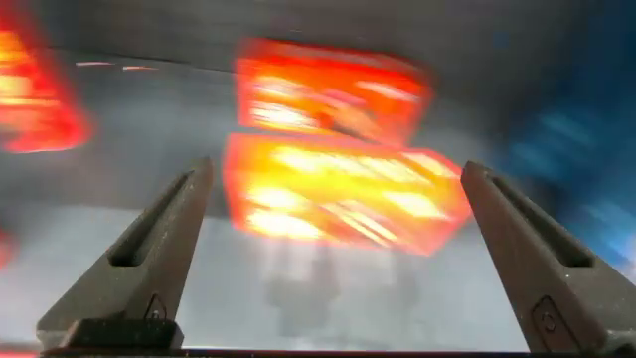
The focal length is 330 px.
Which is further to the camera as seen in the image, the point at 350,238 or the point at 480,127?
the point at 480,127

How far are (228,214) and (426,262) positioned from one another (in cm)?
22.2

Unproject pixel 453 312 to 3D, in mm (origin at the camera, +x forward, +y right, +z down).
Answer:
(321, 136, 134)

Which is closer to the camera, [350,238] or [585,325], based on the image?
[585,325]

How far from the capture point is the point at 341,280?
327mm

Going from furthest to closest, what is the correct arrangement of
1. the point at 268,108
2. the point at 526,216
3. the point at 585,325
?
the point at 268,108, the point at 526,216, the point at 585,325

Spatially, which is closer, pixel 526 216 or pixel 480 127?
pixel 526 216

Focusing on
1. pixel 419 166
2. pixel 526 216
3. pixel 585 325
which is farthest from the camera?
pixel 419 166

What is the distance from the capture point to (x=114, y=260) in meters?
0.08

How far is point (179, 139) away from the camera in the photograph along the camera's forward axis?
410 mm

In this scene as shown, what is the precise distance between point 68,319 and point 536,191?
1.449 feet

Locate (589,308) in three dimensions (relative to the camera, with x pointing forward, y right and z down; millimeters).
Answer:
(66, 56, 27)

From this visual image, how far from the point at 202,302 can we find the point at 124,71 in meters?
0.29

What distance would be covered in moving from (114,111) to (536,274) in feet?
1.55

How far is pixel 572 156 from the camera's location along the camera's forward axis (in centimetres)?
33.6

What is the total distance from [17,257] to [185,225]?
0.32m

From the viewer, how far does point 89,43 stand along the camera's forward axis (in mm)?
368

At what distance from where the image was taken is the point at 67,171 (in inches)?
14.22

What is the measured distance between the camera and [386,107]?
40.5cm

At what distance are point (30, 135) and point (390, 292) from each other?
400mm

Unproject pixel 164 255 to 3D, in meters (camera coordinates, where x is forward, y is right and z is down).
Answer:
(0.082, -0.038, 0.020)

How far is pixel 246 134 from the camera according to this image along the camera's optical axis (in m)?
0.42

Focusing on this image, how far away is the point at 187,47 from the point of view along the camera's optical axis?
1.231 feet
